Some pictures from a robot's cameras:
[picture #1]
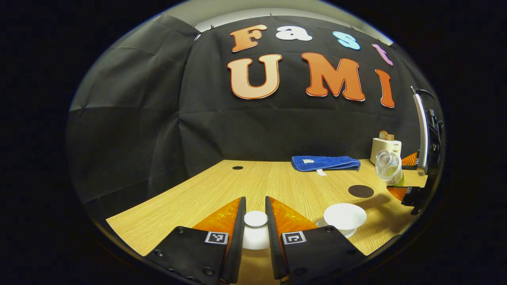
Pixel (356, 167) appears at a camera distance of 47 centimetres.
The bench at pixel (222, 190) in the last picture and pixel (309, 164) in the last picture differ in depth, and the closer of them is the bench at pixel (222, 190) in the last picture.
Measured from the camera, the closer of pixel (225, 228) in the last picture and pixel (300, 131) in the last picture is pixel (225, 228) in the last picture.
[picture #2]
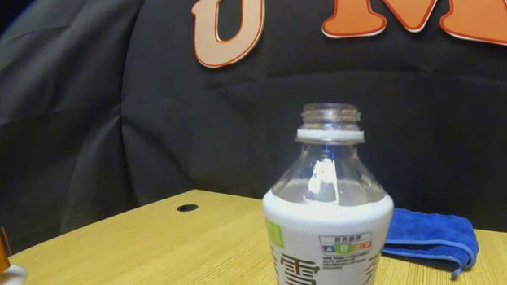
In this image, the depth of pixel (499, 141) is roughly 26 centimetres.
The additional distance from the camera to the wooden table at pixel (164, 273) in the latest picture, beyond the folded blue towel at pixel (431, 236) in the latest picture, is 4 centimetres.
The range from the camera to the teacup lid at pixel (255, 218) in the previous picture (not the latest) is 10 centimetres.
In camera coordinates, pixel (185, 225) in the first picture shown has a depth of 19 centimetres.
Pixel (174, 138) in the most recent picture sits 75 centimetres from the camera.
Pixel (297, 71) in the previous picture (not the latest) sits 54 centimetres from the camera.
